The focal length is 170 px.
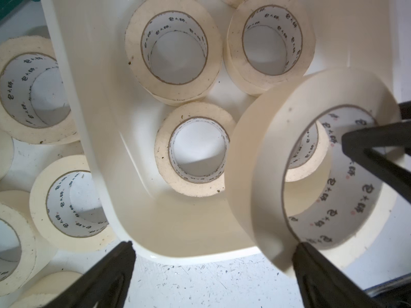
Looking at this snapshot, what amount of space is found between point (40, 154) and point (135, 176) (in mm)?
142

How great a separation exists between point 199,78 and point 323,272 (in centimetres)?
20.4

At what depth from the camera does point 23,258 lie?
0.728 ft

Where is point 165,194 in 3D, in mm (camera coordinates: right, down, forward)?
(-58, 55, 255)

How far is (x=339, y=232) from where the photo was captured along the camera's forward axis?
4.31 inches

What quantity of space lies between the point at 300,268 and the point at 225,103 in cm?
20.9

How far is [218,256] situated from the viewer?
17.7 centimetres

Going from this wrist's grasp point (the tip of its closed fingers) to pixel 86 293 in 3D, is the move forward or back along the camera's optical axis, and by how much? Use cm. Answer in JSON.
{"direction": "back", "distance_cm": 3.1}

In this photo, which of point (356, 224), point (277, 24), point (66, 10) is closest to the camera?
point (356, 224)

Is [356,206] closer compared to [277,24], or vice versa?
[356,206]

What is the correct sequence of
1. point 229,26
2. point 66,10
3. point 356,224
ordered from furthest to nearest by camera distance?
point 229,26 → point 66,10 → point 356,224

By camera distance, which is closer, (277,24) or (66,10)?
(66,10)

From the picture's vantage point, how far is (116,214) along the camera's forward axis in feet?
0.553

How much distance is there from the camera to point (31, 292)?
23.3 centimetres

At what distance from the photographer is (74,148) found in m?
0.250

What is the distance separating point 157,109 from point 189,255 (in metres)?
0.180

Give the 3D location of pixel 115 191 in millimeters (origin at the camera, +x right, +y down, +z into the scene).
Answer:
(-89, 35, 178)

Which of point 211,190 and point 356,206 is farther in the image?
point 211,190

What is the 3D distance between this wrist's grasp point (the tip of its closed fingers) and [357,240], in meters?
0.093

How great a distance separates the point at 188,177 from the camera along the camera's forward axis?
23.2 cm

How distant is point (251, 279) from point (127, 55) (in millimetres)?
350

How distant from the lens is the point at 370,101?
0.100m

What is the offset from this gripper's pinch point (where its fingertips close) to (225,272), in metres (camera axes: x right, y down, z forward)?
(0.026, 0.128, 0.179)

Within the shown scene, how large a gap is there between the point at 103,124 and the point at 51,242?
0.160m

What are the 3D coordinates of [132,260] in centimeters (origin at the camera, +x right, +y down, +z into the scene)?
(-4.0, 5.5, 9.7)

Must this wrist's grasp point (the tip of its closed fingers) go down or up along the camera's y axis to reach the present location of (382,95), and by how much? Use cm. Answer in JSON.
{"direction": "up", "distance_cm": 8.4}

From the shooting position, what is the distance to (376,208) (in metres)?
0.108
